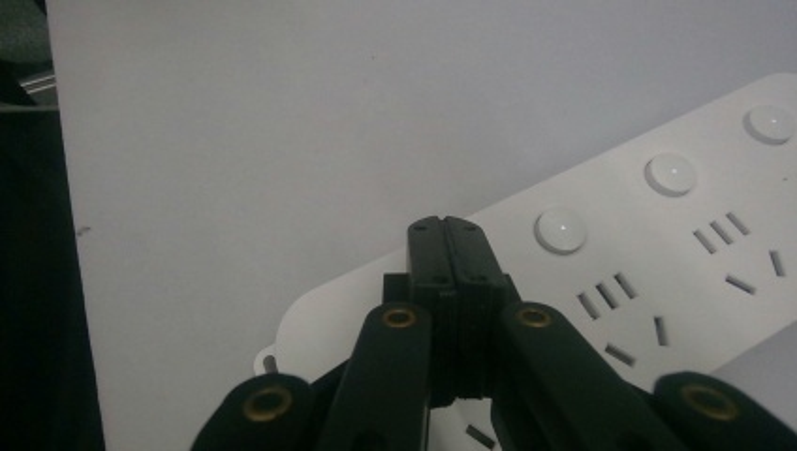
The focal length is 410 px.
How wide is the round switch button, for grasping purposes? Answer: Best guess: 0.015 metres.
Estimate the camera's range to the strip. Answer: The strip sits about 0.113 metres away.
